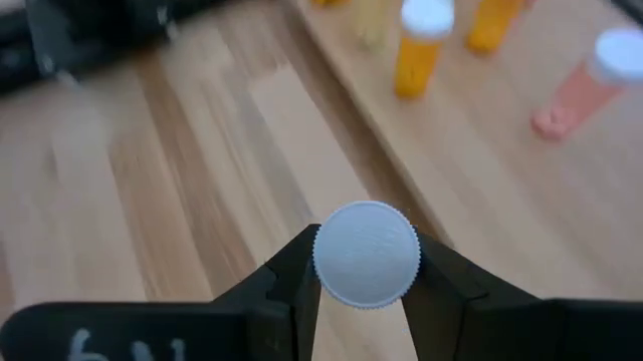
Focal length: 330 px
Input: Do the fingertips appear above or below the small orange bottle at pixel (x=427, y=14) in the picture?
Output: below
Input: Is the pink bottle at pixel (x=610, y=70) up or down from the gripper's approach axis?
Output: up
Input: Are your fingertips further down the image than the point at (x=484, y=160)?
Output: yes
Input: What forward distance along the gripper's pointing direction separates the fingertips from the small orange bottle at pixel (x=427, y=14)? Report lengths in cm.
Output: 8.4
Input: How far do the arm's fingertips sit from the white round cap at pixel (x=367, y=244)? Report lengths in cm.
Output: 3.0
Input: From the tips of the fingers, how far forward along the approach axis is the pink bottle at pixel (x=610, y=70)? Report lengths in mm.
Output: 61
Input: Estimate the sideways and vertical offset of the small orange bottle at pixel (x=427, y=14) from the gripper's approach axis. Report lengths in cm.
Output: right: 4.1 and up: 7.7
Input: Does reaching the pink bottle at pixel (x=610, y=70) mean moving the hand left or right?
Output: right
